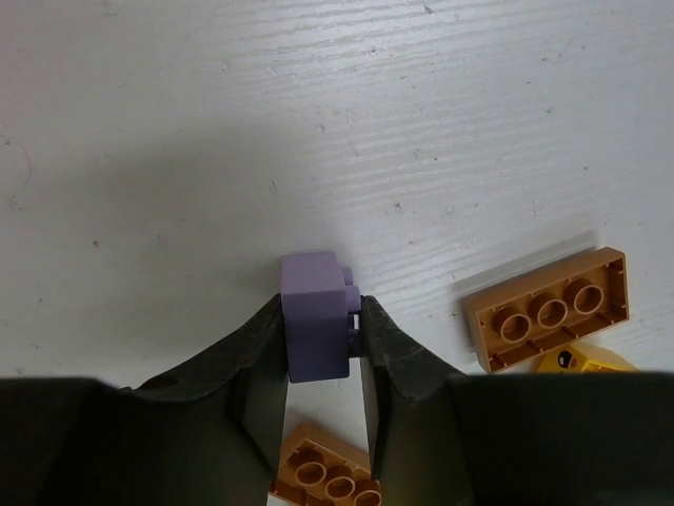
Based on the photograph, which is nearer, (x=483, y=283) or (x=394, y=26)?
(x=394, y=26)

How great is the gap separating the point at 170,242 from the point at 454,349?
0.396ft

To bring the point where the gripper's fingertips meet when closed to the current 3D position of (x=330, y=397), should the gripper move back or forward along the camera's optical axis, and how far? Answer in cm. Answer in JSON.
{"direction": "forward", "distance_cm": 2.4}

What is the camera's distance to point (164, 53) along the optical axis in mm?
123

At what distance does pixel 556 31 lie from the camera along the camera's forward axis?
0.139m

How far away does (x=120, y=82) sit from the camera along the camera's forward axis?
124 millimetres

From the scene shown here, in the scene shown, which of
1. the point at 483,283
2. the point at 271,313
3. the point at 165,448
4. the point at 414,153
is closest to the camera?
the point at 165,448

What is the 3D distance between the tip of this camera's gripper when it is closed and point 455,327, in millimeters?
59

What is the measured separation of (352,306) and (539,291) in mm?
83

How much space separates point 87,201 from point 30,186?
0.056ft

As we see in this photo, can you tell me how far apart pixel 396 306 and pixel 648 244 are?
0.112 m

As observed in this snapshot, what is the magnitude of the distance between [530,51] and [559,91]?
0.060 feet

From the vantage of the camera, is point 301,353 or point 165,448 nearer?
point 165,448

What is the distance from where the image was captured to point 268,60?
0.420 feet

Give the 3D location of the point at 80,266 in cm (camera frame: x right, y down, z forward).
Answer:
(-8.9, 0.2, 14.0)

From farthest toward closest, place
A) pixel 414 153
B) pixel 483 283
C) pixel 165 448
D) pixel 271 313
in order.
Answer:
1. pixel 483 283
2. pixel 414 153
3. pixel 271 313
4. pixel 165 448

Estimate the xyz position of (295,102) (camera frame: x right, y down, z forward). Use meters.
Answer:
(-0.014, -0.051, 0.133)

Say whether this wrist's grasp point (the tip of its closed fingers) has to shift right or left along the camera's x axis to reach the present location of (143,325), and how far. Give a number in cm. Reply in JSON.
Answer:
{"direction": "left", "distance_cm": 6.6}

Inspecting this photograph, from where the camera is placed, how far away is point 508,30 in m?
0.136

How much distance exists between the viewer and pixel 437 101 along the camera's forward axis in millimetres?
140

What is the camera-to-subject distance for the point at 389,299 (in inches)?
6.39

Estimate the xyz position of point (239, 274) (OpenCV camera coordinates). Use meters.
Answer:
(-0.036, 0.006, 0.149)

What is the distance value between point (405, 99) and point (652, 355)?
17.1cm

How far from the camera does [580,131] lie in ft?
0.497

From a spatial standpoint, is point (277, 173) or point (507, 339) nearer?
point (277, 173)

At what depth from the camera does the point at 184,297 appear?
149 millimetres

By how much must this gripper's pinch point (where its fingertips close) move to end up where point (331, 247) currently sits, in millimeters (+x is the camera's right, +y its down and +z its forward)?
(3, -21, 2)
